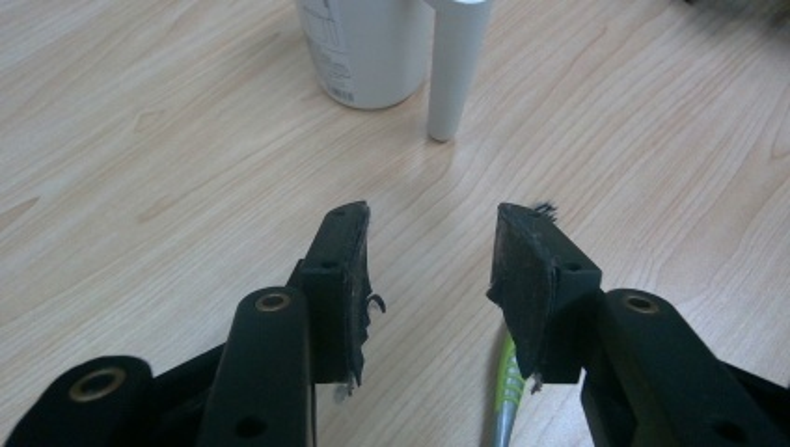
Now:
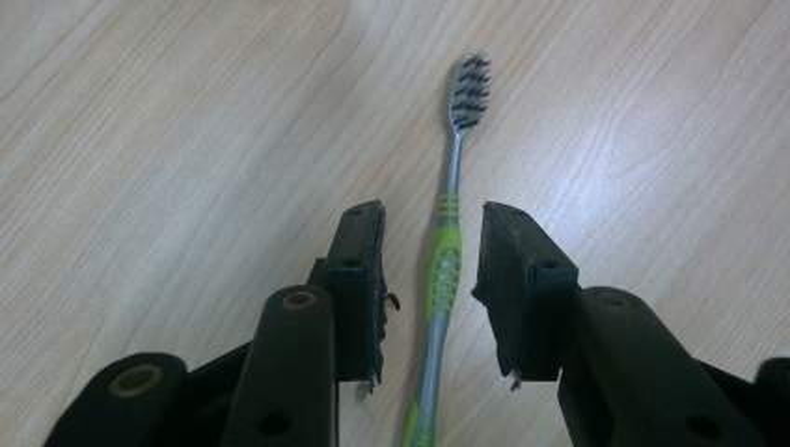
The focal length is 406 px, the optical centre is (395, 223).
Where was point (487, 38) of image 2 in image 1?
[551, 194]
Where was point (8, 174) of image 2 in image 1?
[179, 240]
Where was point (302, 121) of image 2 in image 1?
[406, 234]
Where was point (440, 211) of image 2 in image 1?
hidden
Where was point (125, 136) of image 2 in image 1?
[271, 225]
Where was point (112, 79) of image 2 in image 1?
[273, 186]
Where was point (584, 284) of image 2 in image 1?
hidden
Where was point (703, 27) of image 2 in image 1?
[718, 207]
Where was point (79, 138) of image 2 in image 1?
[237, 222]
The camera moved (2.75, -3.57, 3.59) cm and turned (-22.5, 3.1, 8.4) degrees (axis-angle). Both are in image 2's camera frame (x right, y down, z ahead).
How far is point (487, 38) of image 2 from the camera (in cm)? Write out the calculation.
Match in image 1: (551, 194)
Lens distortion: small
With the camera's turn undone = (551, 194) rotated by (22.5, -3.1, -8.4) degrees = (525, -2)
Disparity in y = -2 - 38 = -40 px
Pixels from centre = -2 - 223 = -225 px
Depth = (focal length * move down - pixels from centre * move ahead) / disparity = (406 * (-3.57) - (-225) * 3.59) / (-40) = (-1449.42 - (-807.75)) / (-40) = -641.67 / (-40) = 16.0 cm
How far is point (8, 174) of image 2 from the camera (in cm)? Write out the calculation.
Match in image 1: (179, 240)
Lens distortion: small
With the camera's turn undone = (179, 240) rotated by (22.5, -3.1, -8.4) degrees = (131, 110)
Disparity in x = 131 - 8 = 123 px
Pixels from centre = 131 - 395 = -264 px
Depth = (focal length * move right - pixels from centre * move ahead) / disparity = (406 * 2.75 - (-264) * 3.59) / 123 = (1116.5 - (-947.76)) / 123 = 2064.26 / 123 = 16.8 cm
